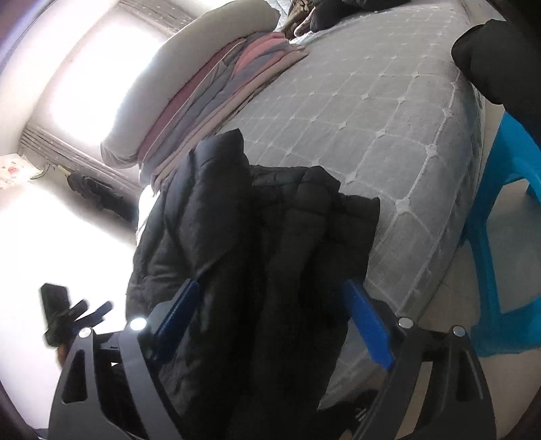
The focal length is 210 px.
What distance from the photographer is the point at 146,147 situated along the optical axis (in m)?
0.757

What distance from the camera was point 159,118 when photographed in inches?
26.85

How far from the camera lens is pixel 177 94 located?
0.631 meters

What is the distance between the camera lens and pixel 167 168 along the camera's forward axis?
0.817m

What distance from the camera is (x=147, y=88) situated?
567mm

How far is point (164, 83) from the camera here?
577mm

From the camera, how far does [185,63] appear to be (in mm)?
543

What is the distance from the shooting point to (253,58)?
58.2cm

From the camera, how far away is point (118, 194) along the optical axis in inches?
87.36
